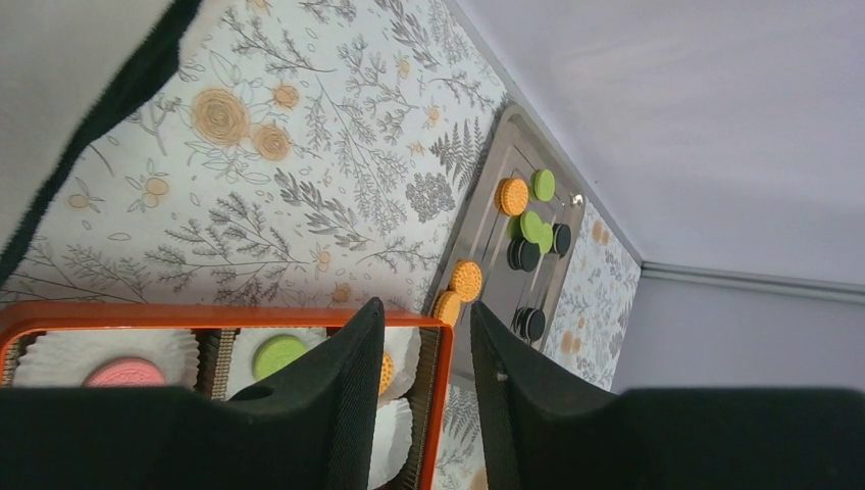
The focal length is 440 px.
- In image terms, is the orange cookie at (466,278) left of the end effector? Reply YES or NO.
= NO
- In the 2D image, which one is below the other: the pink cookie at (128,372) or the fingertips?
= the pink cookie at (128,372)
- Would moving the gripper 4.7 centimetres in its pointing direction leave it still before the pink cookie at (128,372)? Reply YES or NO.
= NO
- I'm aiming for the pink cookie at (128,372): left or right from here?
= left
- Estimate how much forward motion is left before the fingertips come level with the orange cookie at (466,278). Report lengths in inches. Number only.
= 8.6
